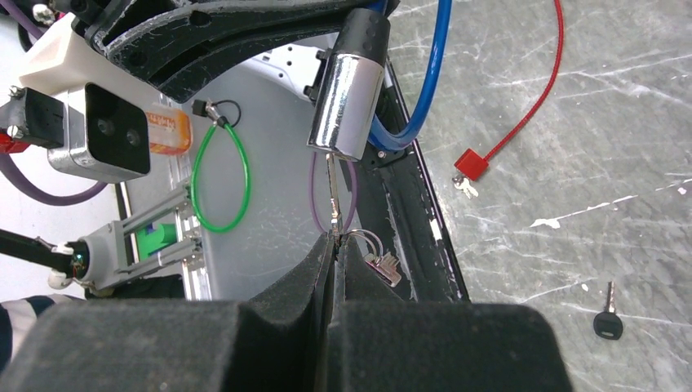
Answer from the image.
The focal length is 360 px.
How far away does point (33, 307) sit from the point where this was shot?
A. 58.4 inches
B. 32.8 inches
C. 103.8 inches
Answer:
B.
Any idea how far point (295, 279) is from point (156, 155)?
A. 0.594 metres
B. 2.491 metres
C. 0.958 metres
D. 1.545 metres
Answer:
C.
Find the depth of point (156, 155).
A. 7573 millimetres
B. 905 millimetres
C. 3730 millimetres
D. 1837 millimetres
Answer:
B.
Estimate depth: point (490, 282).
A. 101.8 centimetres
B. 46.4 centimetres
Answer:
B.
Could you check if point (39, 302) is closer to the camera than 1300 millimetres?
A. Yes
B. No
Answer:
A.
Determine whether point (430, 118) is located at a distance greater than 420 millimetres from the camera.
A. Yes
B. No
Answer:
A.
